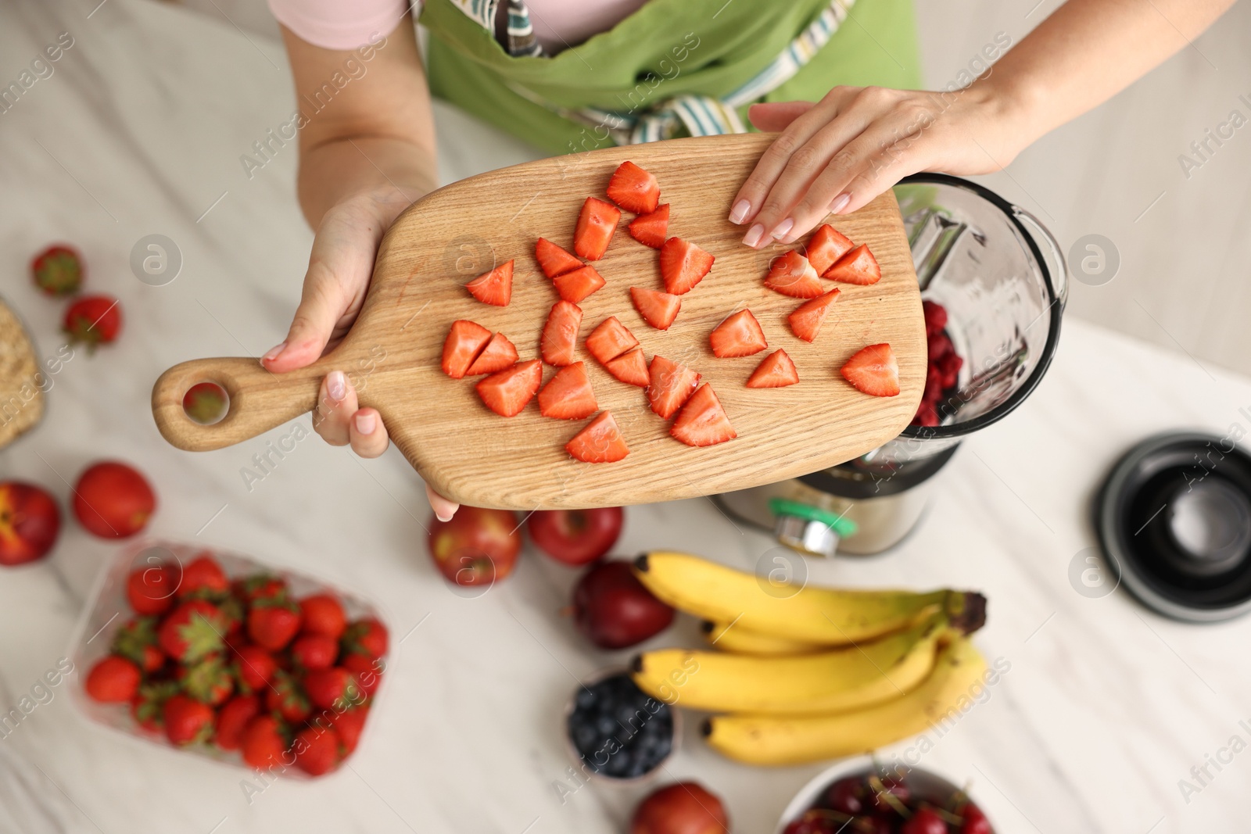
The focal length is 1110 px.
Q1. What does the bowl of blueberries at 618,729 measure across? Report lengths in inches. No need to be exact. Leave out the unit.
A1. 3

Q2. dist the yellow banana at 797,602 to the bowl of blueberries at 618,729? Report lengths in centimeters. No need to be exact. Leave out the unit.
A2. 13

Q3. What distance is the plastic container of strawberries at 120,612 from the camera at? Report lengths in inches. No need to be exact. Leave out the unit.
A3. 27

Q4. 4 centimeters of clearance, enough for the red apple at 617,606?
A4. no

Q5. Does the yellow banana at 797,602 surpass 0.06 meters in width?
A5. no

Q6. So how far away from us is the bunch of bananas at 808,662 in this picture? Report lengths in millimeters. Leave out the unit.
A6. 682

